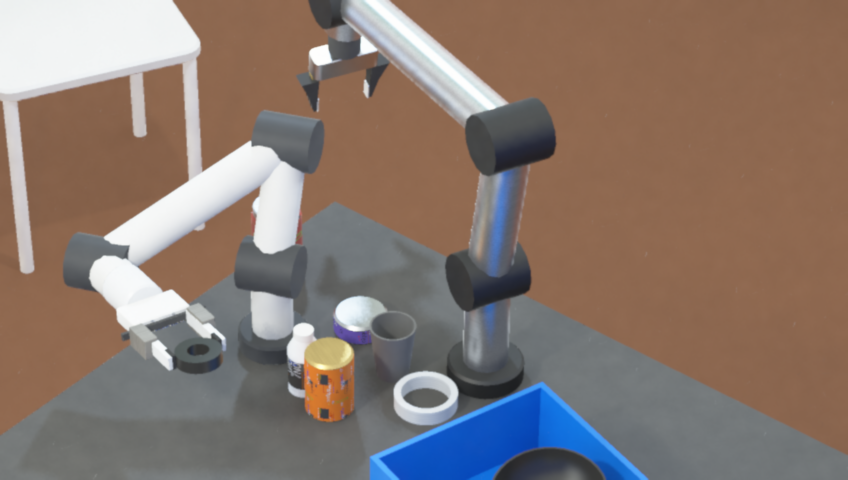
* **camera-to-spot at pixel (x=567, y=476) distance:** 3.7 m
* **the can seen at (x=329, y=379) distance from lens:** 3.9 m
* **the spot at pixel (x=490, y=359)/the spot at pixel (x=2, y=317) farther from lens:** The spot at pixel (x=2, y=317)
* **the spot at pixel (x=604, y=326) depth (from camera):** 5.4 m
